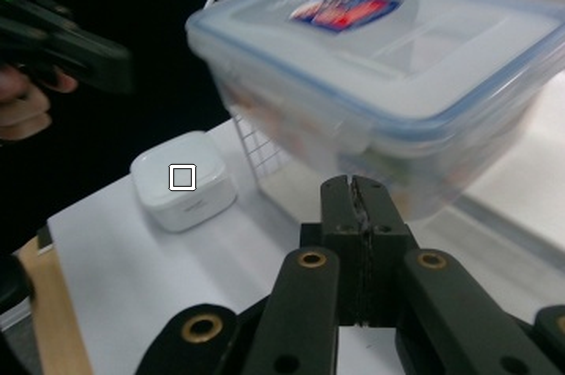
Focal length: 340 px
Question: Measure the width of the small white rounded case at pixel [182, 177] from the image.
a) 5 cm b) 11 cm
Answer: b

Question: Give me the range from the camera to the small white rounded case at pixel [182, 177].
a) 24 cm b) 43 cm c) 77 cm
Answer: b

